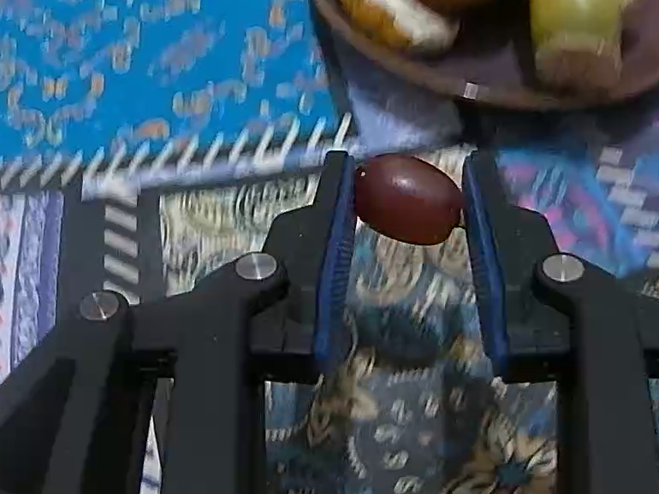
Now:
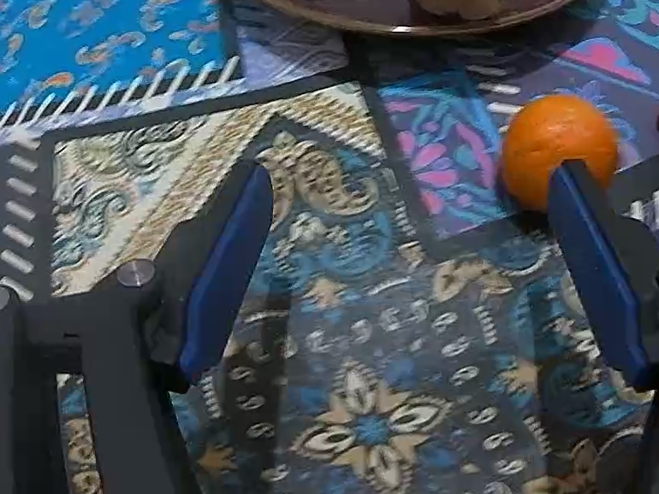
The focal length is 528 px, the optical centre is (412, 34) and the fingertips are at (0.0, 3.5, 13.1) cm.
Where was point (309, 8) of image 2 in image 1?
[429, 74]
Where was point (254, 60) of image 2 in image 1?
[369, 121]
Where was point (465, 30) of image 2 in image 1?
[581, 103]
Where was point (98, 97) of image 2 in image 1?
[203, 151]
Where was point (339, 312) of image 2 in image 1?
[478, 369]
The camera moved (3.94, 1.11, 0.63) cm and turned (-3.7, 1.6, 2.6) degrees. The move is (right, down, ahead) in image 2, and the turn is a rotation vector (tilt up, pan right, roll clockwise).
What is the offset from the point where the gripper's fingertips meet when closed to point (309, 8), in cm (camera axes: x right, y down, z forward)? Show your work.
Same point in image 1: (429, 74)
Lens distortion: small
Without the rotation = (429, 74) rotated by (3.7, -1.6, -2.6) degrees = (415, 39)
Parallax in x = 415 − 309 = 106 px
Pixels from centre = 415 − 412 = 3 px
Depth = (focal length × move right − pixels from centre × move ahead) ÷ parallax = (528 × 3.94 − 3 × 0.63) ÷ 106 = (2080.32 − 1.89) ÷ 106 = 2078.43 ÷ 106 = 19.6 cm
Right of the camera = (x − centre x) × depth ÷ focal length = (309 − 412) × 19.6 ÷ 528 = -3.8 cm
Down from the camera = (y − centre y) × depth ÷ focal length = (8 − 34) × 19.6 ÷ 528 = -1.0 cm
Offset = (right, down, depth) − fingertips = (-3.8, -1.0, 19.6) − (0.0, 3.5, 13.1) = (-3.8, -4.5, 6.5) cm
If I closed now, would that point be between the fingertips? no
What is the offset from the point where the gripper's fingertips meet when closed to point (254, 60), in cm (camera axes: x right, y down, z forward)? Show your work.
Same point in image 1: (369, 121)
Lens distortion: small
Without the rotation = (369, 121) rotated by (3.7, -1.6, -2.6) degrees = (358, 89)
Parallax in x = 358 − 254 = 104 px
Pixels from centre = 358 − 412 = -54 px
Depth = (focal length × move right − pixels from centre × move ahead) ÷ parallax = (528 × 3.94 − (-54) × 0.63) ÷ 104 = (2080.32 − (-34.02)) ÷ 104 = 2114.34 ÷ 104 = 20.3 cm
Right of the camera ≈ -6.3 cm
Down from the camera ≈ 1.0 cm
Offset = (right, down, depth) − fingertips = (-6.3, 1.0, 20.3) − (0.0, 3.5, 13.1) = (-6.3, -2.5, 7.2) cm
If I closed now, would that point be between the fingertips? no
